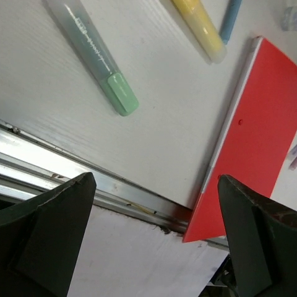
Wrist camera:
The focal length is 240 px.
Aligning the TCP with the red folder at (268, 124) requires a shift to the right.
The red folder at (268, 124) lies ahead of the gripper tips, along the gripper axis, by 21 centimeters.
